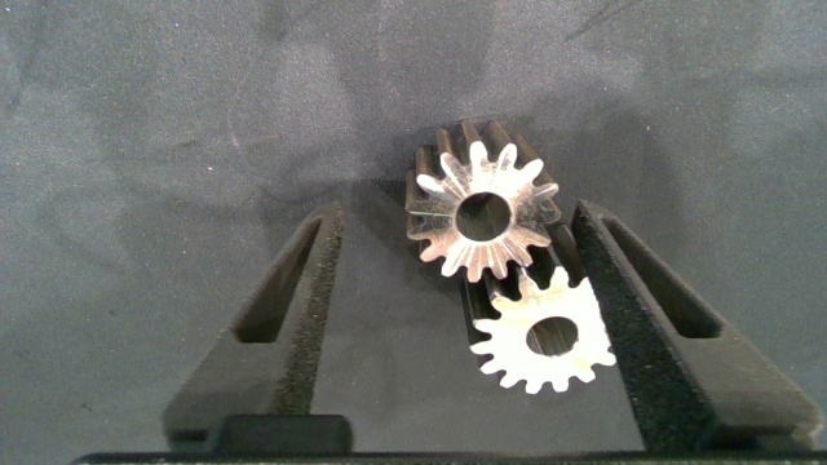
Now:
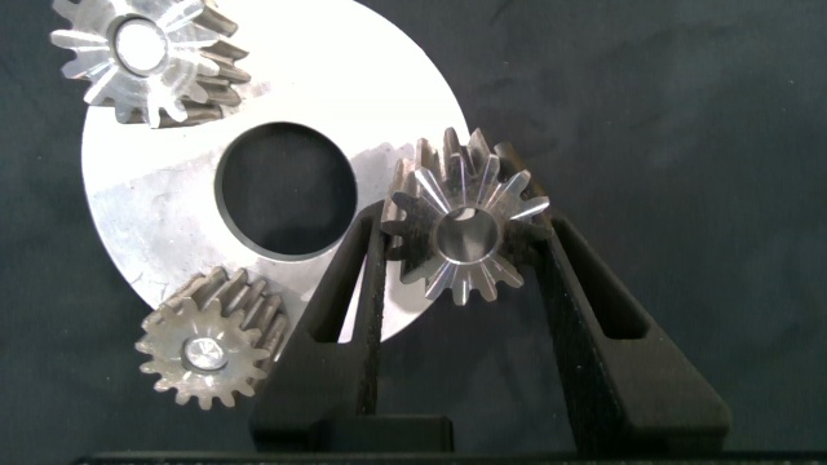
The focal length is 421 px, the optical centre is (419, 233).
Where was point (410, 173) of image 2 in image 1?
moved
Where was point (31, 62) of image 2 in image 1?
out of view
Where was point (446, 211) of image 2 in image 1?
moved
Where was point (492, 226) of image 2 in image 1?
moved
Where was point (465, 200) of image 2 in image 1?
moved
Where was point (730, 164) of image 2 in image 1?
out of view
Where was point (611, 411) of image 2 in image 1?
on the gripper
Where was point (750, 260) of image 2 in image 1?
out of view
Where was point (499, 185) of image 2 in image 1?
moved
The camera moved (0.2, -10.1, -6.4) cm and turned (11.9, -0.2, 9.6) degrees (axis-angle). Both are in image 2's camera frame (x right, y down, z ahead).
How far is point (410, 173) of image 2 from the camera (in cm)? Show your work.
Same point in image 1: it moved, so can't triangulate
Depth ≈ 10.9 cm
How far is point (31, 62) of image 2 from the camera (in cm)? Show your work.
Same point in image 1: out of view, so can't triangulate
Depth ≈ 13.8 cm
